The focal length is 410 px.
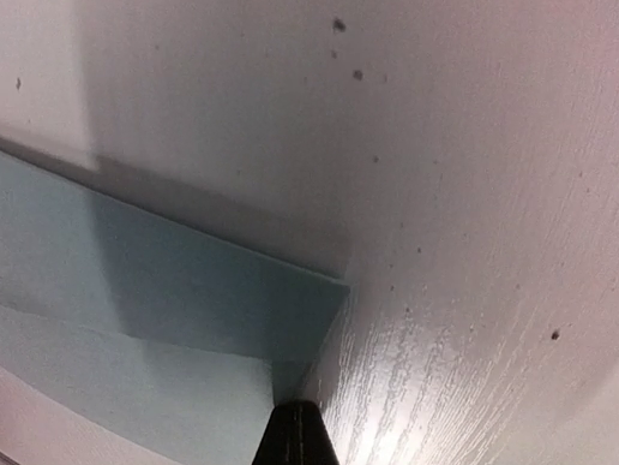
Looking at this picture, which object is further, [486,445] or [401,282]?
[486,445]

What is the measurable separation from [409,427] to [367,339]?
33 mm

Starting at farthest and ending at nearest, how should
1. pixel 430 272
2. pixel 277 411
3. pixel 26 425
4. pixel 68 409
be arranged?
pixel 26 425 > pixel 68 409 > pixel 277 411 > pixel 430 272

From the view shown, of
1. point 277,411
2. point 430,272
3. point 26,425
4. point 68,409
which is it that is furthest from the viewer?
point 26,425

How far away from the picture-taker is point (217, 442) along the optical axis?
4.53 inches

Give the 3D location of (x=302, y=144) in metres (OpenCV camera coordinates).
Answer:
(-0.001, -0.013, 0.059)

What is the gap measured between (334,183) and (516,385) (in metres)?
0.060

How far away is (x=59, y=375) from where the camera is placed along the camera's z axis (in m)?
0.117

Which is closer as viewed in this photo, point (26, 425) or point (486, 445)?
point (486, 445)

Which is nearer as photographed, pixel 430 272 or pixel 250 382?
pixel 430 272

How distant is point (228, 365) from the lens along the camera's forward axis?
8.8 centimetres

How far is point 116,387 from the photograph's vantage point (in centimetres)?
10.9

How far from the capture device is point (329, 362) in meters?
0.083

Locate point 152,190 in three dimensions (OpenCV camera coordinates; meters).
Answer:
(-0.027, -0.007, 0.067)

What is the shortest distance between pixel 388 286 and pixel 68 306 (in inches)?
3.04

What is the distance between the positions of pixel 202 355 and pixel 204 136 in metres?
0.051

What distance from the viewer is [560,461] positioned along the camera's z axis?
0.093 m

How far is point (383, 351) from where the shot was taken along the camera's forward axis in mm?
79

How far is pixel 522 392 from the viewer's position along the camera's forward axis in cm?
7.8

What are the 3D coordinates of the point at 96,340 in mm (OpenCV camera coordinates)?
(-56, 29, 96)

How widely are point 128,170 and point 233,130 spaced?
22mm

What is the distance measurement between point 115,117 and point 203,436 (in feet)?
0.321

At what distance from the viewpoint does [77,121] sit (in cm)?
6.4
